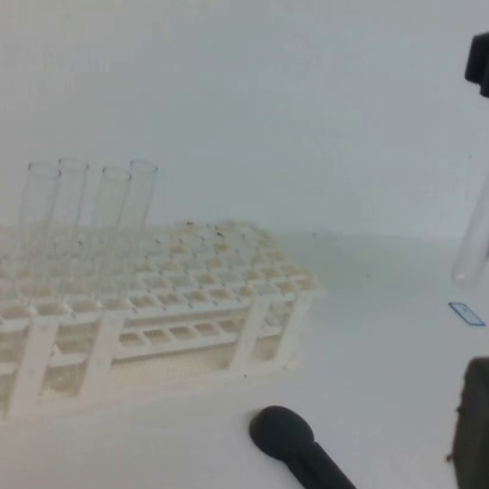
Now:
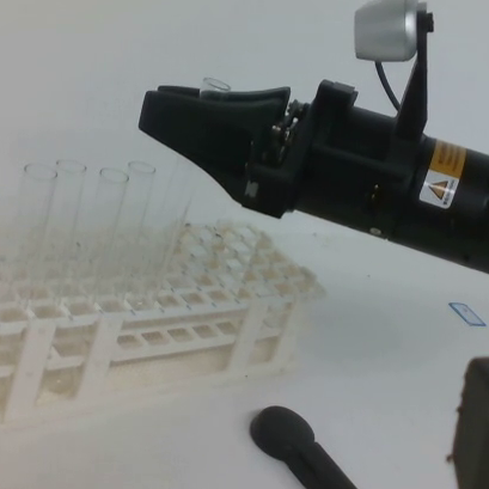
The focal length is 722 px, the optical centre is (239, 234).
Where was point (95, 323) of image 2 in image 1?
[97, 320]
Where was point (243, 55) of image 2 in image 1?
[245, 55]
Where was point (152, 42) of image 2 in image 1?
[155, 41]
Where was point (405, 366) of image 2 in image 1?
[405, 365]
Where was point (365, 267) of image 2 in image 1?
[365, 266]
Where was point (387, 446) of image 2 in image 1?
[387, 445]
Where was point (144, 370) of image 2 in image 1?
[145, 368]
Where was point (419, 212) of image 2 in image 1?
moved
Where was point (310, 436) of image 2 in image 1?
[309, 437]
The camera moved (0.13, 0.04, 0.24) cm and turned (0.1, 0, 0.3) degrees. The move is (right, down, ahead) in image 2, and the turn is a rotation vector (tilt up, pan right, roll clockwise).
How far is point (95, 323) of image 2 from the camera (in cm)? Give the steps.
Match in image 1: (97, 320)
Lens distortion: small
Without the rotation = (97, 320) rotated by (-0.1, 0, -0.3) degrees = (97, 322)
Shift in x = 97 - 95 = 2 px, too small to triangulate
Depth ≈ 42.0 cm
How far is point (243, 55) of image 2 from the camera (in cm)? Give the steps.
Match in image 1: (245, 55)
Lens distortion: small
Without the rotation = (245, 55) rotated by (-0.1, 0, -0.3) degrees = (244, 56)
Shift in x = 244 - 243 = 1 px, too small to triangulate
Depth ≈ 64.1 cm
